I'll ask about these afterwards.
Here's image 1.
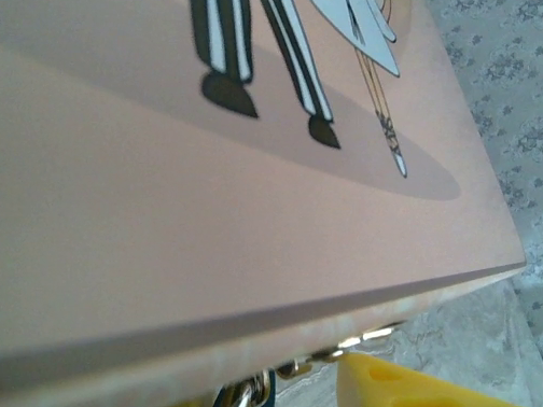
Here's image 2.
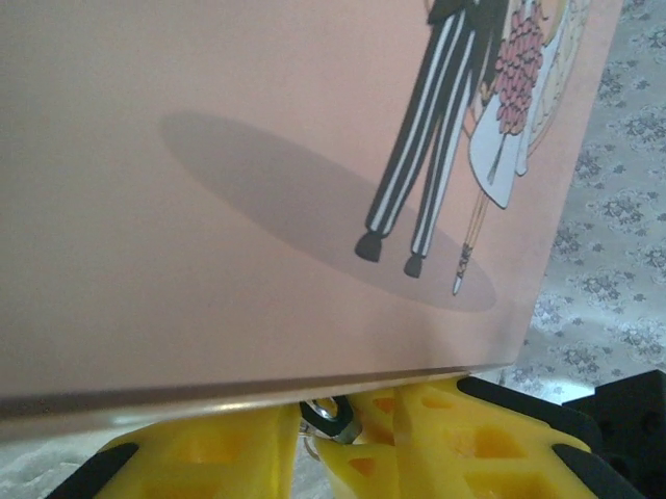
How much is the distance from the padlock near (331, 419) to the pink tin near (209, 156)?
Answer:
0.080 m.
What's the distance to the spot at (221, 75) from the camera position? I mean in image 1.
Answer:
0.074 m.
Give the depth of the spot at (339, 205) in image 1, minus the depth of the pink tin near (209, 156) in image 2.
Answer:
0.047 m.
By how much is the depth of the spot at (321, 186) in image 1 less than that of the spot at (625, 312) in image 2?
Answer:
0.498 m.
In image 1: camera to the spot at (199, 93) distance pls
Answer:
0.069 m.
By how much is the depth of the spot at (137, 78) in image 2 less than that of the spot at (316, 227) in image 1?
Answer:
0.045 m.
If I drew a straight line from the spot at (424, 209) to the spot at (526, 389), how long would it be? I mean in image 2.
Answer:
0.703 m.
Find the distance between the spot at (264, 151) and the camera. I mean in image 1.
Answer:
0.078 m.
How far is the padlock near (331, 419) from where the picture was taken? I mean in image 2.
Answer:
0.103 m.
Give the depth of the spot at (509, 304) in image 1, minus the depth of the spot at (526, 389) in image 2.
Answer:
-0.138 m.
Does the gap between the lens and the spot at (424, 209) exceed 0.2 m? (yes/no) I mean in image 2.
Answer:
No.
